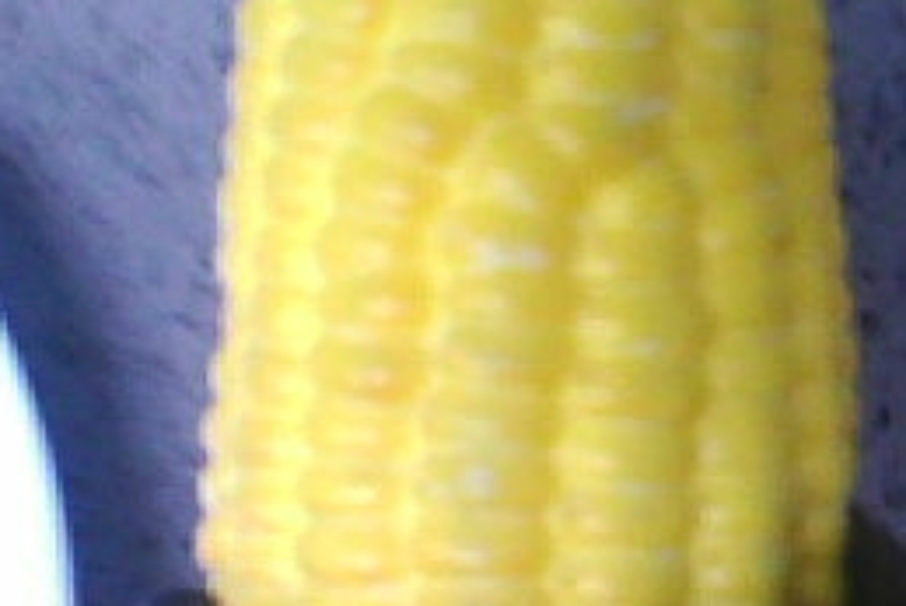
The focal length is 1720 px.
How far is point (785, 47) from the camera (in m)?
0.108
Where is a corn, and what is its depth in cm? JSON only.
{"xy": [533, 429], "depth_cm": 9.7}
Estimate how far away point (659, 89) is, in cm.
10.2
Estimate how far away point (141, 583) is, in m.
0.215
